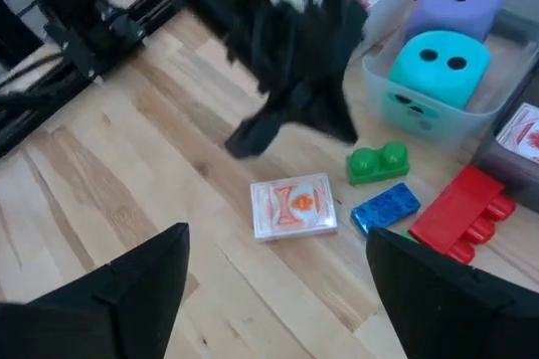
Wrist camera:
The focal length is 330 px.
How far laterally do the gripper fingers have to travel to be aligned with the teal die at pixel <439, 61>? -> The arm's lateral step to align the jaws with the teal die at pixel <439, 61> is 181 mm to the right.
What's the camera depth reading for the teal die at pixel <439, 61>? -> Relative to the camera, the teal die at pixel <439, 61> sits at a depth of 326 mm.
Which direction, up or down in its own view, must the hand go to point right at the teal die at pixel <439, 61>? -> For the fingers to point right at the teal die at pixel <439, 61>, the wrist-cam view says move up.
